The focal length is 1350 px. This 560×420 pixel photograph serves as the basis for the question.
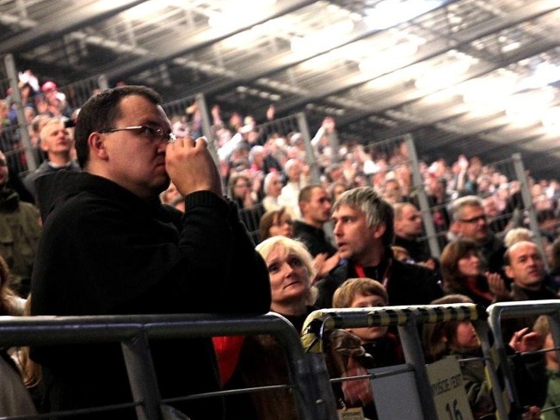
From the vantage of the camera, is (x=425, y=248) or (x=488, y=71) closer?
(x=425, y=248)

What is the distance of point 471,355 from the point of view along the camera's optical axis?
5464mm

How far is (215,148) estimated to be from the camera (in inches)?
488

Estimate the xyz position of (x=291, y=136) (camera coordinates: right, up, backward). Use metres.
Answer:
(0.14, 0.91, -16.76)

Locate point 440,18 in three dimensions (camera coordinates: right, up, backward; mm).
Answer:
(2750, 3290, -23215)

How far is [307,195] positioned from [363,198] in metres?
3.06

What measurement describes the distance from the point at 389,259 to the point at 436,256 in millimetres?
7280

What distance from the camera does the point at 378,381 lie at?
3.84 metres

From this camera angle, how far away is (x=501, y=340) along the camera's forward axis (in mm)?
4774

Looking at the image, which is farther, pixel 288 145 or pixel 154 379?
pixel 288 145

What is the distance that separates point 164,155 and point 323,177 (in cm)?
1124

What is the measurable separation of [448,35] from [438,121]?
6.90 meters

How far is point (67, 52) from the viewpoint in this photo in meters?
21.1

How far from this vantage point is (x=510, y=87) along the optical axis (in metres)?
29.4

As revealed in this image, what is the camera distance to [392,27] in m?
22.6

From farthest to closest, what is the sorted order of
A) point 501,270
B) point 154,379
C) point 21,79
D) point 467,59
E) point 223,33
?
point 467,59 > point 223,33 > point 21,79 > point 501,270 > point 154,379

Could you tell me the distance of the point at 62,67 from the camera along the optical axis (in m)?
21.8

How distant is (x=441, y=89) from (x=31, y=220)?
792 inches

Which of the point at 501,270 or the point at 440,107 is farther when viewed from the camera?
the point at 440,107

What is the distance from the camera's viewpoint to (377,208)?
261 inches

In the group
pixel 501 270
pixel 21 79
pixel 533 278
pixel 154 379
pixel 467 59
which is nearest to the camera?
pixel 154 379

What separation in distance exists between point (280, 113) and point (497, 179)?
8.30 m

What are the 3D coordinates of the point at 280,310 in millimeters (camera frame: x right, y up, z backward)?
(3, -383, -5157)
